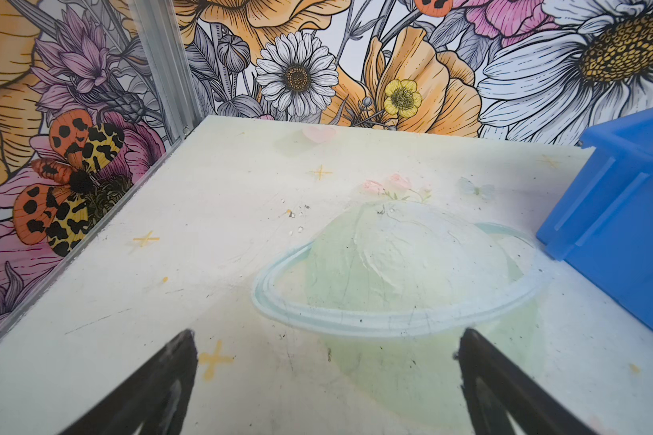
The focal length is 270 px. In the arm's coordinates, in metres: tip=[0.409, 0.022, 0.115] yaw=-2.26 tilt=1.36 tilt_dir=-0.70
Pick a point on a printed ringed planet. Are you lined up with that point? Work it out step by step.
Printed ringed planet: pixel (395, 270)
Spot straight below the gripper: (322, 432)
Offset right in the picture ≈ 0.064 m
Offset up in the picture ≈ 0.107 m
Picture right, in the arm's axes = (cos(yaw), sin(yaw)) = (cos(-2.26), sin(-2.26)) = (-0.636, -0.772)
Picture up, in the arm's axes = (-sin(yaw), cos(yaw)) = (0.772, -0.636)
Move = offset right × picture right + offset up × picture up = 0.064 × (-0.636, -0.772) + 0.107 × (0.772, -0.636) = (0.042, -0.117) m
Goal = tip + move = (0.409, 0.022) + (0.042, -0.117) = (0.451, -0.095) m
Length of the move = √(0.042² + (-0.117)²) = 0.124 m
Lined up (within 0.02 m)? 0.124 ≥ 0.02, so no
